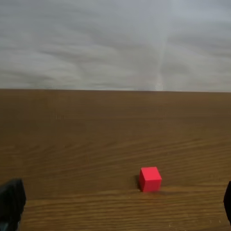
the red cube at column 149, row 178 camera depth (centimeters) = 31.0
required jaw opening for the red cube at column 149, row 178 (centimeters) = 3.5
